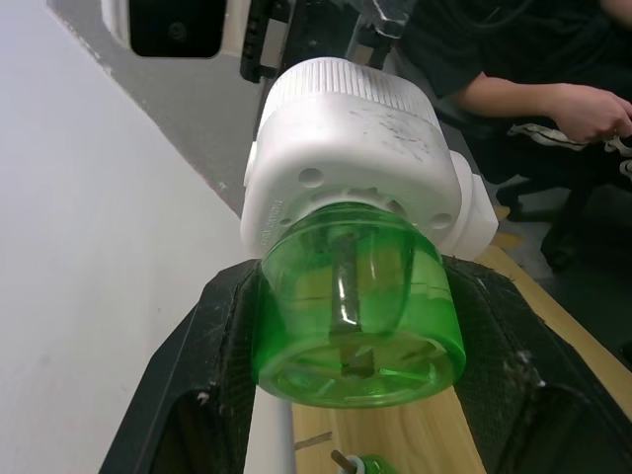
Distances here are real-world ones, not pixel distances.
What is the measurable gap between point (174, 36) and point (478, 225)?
0.463 ft

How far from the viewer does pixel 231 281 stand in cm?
7.8

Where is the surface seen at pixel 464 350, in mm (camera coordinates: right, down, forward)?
(28, 22, 75)

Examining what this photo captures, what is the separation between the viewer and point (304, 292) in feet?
0.239

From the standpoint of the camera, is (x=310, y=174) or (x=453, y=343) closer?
(x=453, y=343)

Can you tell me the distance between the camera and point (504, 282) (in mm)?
75

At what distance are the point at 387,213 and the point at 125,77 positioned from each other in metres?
0.695

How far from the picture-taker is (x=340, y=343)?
6.8cm

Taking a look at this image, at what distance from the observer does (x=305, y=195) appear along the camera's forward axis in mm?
93

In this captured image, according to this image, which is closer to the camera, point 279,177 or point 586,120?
point 279,177

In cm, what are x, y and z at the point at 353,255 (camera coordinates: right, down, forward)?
(0.7, 0.3, 7.4)

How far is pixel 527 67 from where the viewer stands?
0.833 m

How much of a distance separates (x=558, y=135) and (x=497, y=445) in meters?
0.940

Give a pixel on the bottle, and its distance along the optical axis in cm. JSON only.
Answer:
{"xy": [355, 306], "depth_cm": 6.8}

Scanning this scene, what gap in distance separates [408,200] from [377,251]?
0.024 metres

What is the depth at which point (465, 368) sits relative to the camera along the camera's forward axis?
0.075m

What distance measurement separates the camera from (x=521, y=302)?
7.1 cm

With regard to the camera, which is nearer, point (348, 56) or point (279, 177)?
point (279, 177)
